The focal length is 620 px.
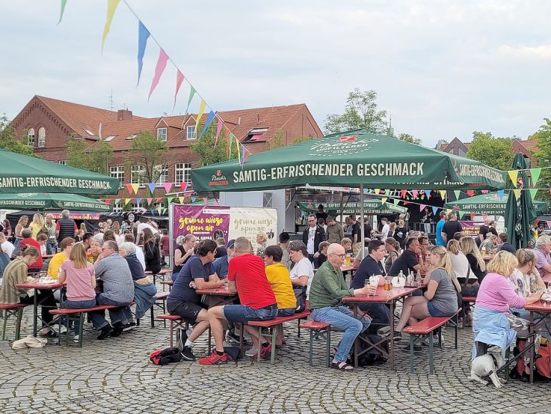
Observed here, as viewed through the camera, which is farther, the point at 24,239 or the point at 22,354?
the point at 24,239

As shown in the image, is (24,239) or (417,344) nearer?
(417,344)

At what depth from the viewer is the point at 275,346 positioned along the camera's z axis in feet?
25.1

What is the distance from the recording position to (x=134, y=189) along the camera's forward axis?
2474 centimetres

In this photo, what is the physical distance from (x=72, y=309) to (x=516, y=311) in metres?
5.60

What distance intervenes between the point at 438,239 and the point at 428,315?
11.4 m

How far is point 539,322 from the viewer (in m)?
6.51

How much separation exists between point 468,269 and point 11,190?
695 cm

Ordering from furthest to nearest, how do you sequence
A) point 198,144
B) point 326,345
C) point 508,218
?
1. point 198,144
2. point 508,218
3. point 326,345

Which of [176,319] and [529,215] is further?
[529,215]

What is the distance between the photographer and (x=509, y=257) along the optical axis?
649 cm

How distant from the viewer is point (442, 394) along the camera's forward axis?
5949 mm

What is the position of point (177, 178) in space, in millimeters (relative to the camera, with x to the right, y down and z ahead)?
(-8138, -2369, 52327)

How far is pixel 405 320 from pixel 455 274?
183 cm

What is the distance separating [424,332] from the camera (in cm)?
657

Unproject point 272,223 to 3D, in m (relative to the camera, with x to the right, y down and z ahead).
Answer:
(-0.08, 0.48, 17.99)

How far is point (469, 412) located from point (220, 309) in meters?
3.24

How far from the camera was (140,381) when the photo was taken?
6574 millimetres

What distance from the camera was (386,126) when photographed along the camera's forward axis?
5041 cm

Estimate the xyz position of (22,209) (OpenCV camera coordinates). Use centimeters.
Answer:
(-1248, 15, 3141)

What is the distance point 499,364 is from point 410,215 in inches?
1150

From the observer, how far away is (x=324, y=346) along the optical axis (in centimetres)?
827

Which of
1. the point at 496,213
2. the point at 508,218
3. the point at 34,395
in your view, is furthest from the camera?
the point at 496,213
